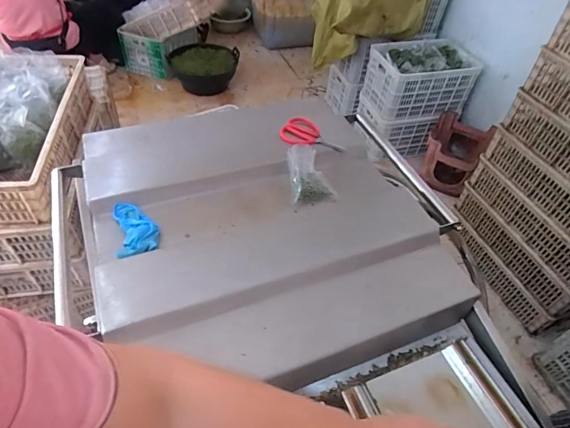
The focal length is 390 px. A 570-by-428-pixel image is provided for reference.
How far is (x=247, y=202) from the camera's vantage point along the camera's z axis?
0.828 metres

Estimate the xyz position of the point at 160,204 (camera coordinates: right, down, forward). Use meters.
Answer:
(-0.254, -0.020, 0.796)

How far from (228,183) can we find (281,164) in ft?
0.424

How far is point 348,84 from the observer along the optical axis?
2730 millimetres

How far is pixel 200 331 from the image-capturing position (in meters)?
0.599

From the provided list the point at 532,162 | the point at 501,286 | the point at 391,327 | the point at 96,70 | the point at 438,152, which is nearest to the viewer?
the point at 391,327

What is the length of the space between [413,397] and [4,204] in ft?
3.554

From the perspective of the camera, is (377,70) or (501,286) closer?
(501,286)

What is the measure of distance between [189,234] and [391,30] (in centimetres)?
235.3

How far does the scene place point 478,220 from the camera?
1880 mm

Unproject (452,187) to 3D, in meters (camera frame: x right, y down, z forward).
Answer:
(1.004, -0.158, 2.320)

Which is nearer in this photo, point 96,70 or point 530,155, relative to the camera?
point 530,155

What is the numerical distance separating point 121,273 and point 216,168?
0.330 metres

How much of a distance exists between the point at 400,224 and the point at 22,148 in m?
1.128

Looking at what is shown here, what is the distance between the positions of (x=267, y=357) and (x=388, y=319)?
0.217 metres

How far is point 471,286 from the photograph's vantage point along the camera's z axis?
712 millimetres

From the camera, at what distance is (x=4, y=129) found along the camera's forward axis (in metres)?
1.142

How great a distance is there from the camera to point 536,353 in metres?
1.657

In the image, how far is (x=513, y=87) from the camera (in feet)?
7.872

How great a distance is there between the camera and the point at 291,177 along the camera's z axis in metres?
0.853

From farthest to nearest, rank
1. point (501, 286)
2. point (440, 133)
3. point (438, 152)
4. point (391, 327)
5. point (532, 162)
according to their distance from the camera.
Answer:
point (440, 133)
point (438, 152)
point (501, 286)
point (532, 162)
point (391, 327)

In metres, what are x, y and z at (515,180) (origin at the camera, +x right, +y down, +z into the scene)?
(0.951, -0.140, 1.603)

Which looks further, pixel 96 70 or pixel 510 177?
pixel 96 70
